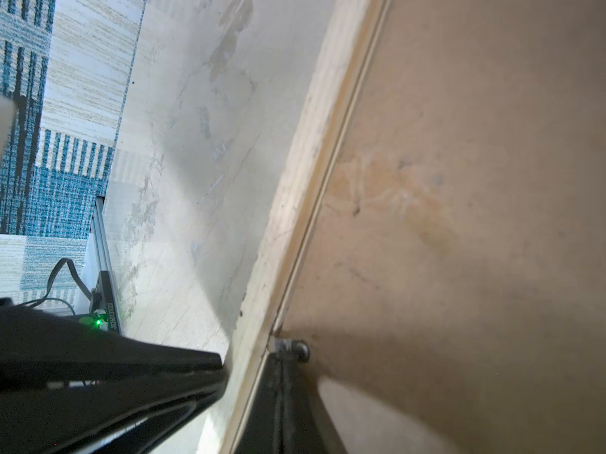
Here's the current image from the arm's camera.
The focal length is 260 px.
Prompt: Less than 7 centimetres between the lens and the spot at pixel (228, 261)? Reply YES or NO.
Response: NO.

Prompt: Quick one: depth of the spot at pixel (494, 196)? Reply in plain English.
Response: I'd say 6.6 centimetres.

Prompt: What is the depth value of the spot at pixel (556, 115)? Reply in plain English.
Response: It's about 6.0 centimetres away.

